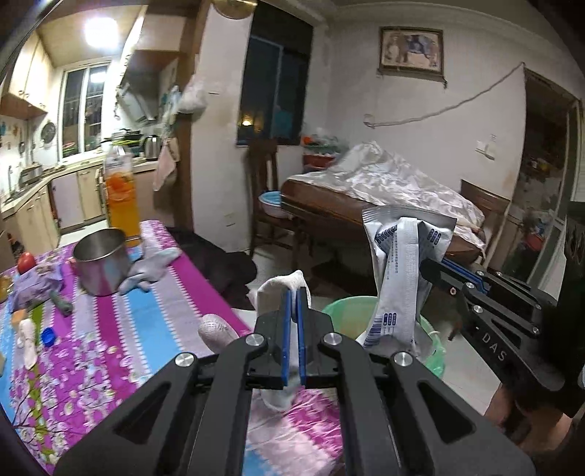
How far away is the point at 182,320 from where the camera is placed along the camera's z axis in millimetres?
325

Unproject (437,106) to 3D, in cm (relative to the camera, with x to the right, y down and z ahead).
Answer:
(112.3, -106.5, 126.4)

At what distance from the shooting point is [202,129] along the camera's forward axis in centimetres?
123.4

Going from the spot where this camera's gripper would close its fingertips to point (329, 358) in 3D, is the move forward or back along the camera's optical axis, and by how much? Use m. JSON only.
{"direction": "back", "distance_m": 0.058}

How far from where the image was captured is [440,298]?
4.964 feet

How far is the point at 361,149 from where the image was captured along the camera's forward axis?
1.69 meters

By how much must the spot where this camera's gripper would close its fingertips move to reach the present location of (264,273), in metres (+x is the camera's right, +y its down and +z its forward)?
(-0.233, 0.204, 1.558)

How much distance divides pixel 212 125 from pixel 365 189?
1.06m

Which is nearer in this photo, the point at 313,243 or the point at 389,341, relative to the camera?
the point at 389,341

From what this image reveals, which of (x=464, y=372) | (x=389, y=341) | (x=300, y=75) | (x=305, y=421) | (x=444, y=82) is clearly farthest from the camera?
(x=300, y=75)

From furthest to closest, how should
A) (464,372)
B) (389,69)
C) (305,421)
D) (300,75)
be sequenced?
1. (300,75)
2. (389,69)
3. (464,372)
4. (305,421)

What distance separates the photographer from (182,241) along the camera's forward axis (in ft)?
4.57

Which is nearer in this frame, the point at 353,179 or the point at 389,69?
the point at 353,179

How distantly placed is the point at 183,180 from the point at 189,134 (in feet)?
1.00

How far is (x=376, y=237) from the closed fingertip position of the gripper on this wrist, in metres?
0.09

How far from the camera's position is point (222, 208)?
1.62 metres

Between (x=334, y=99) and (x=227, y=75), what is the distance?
3.755 ft

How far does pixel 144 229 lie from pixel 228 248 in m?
1.24

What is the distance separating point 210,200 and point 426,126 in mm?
1769

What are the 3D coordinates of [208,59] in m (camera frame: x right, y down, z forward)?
(-0.554, -1.163, 1.000)

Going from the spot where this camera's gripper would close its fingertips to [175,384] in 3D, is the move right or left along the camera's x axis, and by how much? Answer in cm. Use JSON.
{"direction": "left", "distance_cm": 3.7}

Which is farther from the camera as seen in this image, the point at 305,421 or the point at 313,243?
the point at 313,243

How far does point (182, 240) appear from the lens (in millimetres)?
1399

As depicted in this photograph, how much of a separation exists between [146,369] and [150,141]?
174.4 centimetres

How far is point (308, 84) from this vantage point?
1.84 m

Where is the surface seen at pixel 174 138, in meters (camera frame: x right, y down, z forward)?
(-0.784, -0.677, 1.203)

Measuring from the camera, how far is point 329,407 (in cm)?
23.2
